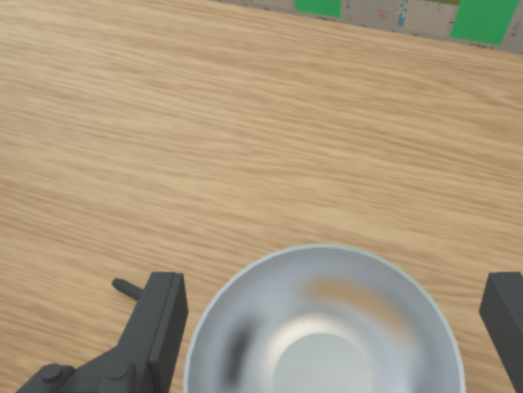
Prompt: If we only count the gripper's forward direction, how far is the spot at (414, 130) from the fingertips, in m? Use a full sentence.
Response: Along the tool axis, the spot at (414, 130) sits beyond the tool tip by 0.318 meters.

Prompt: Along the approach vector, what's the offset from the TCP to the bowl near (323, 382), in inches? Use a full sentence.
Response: Depth-wise, along the approach, the bowl near (323, 382) lies in front of the fingers by 5.3 inches.

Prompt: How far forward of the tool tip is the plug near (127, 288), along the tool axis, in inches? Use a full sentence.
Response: The forward distance from the fingertips along the gripper's pointing direction to the plug near (127, 288) is 7.8 inches.

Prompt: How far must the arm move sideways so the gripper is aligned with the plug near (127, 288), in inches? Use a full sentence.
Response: Laterally, the plug near (127, 288) lies away from the gripper tips by 5.7 inches left.

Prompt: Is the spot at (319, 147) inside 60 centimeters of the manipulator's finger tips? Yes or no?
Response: yes

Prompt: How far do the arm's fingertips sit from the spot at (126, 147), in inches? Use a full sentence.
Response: Distance from the claw tips to the spot at (126, 147) is estimated at 14.8 inches.

